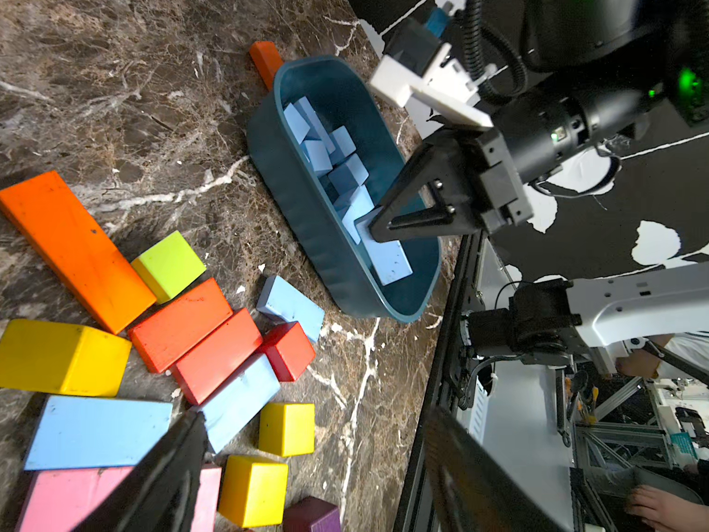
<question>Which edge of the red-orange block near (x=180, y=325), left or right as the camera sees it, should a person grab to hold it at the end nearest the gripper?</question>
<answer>Right</answer>
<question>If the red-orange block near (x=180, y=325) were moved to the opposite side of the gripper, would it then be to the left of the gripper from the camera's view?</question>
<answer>No</answer>
